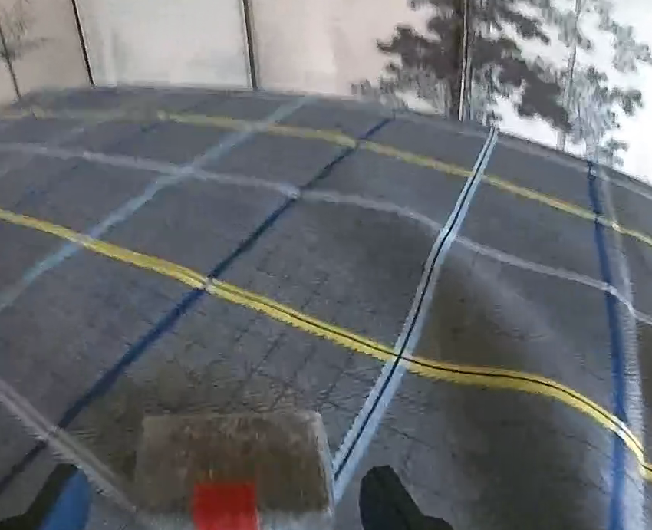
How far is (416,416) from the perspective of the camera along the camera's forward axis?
0.173m

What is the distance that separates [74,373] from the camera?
0.179 metres

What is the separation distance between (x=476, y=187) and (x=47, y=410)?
1.027 feet

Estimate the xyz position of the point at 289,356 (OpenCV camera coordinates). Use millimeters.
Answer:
(-15, 38, 195)

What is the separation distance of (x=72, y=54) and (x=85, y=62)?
6.2 cm

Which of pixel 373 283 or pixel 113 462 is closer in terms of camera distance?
pixel 113 462

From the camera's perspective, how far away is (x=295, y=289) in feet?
0.760

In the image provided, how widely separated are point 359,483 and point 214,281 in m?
0.128

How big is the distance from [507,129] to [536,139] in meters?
0.063

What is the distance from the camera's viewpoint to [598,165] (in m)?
0.422

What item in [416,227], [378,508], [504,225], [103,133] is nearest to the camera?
[378,508]

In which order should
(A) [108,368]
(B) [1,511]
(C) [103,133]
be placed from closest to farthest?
(B) [1,511] < (A) [108,368] < (C) [103,133]

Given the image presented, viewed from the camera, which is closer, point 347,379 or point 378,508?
point 378,508

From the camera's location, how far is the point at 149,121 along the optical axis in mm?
466

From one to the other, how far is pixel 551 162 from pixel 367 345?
31.4cm

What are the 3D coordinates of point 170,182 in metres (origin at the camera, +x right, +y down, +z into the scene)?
(-0.112, -0.063, 0.333)

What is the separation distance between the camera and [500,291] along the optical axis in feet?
0.740

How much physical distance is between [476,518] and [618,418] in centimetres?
7.7

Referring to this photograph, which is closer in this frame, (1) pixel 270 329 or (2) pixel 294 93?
(1) pixel 270 329

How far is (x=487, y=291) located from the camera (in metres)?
0.222

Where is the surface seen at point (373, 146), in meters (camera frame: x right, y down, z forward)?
(0.043, -0.102, 0.396)

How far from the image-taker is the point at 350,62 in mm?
943

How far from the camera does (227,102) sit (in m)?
0.509
